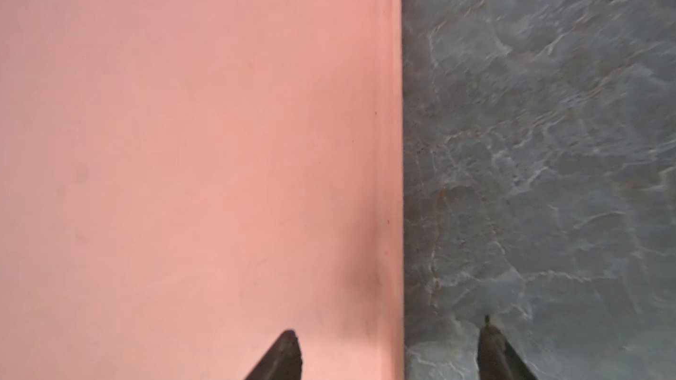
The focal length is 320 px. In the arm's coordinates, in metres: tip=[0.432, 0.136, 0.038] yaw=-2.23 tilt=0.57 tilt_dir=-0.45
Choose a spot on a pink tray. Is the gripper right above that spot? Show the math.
Pink tray: at (161, 211)
Where the gripper would land: (391, 321)
Gap right in the image ≈ -0.091 m
Gap up in the image ≈ 0.036 m
Image right, in the arm's axes = (cos(yaw), sin(yaw)) = (cos(-2.23), sin(-2.23)) = (-0.612, -0.790)
Image up, in the arm's axes = (-sin(yaw), cos(yaw)) = (0.790, -0.612)
Move = gap right * image right + gap up * image up = -0.091 * (-0.612, -0.790) + 0.036 * (0.790, -0.612) = (0.084, 0.050) m
New position = tip + move = (0.432, 0.136) + (0.084, 0.050) = (0.516, 0.186) m
Distance to move = sqrt(0.084^2 + 0.050^2) = 0.098 m
Lined up (within 0.02 m)? 0.098 >= 0.02, so no
